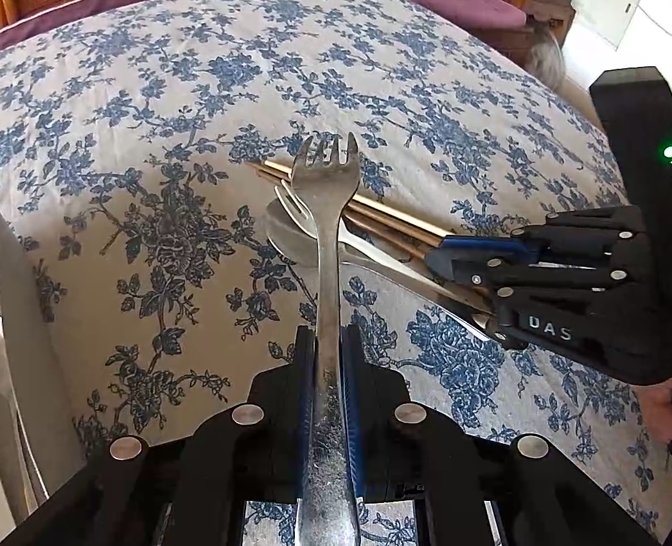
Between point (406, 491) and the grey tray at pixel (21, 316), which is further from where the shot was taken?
grey tray at pixel (21, 316)
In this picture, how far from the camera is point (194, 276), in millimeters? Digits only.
208
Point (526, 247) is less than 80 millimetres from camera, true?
no
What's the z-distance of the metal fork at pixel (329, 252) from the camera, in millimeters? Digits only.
142
